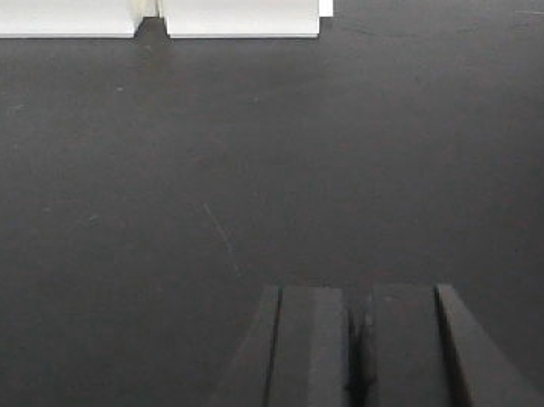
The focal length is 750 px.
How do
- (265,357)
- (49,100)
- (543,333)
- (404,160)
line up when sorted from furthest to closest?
(49,100), (404,160), (543,333), (265,357)

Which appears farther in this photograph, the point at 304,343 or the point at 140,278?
the point at 140,278

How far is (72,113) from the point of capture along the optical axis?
1.763 feet

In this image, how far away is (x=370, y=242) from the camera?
410 millimetres

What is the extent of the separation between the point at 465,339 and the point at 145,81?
51.3 cm

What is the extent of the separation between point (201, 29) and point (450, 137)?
260 millimetres

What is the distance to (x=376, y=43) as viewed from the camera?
0.65 metres

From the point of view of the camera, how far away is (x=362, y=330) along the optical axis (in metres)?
0.10

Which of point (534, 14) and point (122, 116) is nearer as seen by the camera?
point (122, 116)

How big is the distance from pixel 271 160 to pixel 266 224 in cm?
7.0

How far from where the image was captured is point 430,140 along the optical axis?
50.2cm

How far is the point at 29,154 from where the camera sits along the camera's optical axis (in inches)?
19.34

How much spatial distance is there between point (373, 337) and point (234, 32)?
1.910ft

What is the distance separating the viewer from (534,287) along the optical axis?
0.38 meters

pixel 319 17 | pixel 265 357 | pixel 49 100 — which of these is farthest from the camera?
pixel 319 17

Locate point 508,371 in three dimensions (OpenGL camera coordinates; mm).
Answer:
(29, -21, -92)

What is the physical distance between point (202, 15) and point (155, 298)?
33.6 cm

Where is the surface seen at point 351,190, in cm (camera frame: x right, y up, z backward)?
(4.8, 0.8, -45.4)

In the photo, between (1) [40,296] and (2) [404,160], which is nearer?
(1) [40,296]

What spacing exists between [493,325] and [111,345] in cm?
17.5

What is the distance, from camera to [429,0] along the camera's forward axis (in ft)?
2.42

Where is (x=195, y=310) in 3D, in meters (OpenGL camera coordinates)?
(-0.036, -0.051, -0.370)

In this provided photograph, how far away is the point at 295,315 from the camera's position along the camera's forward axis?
0.11 m
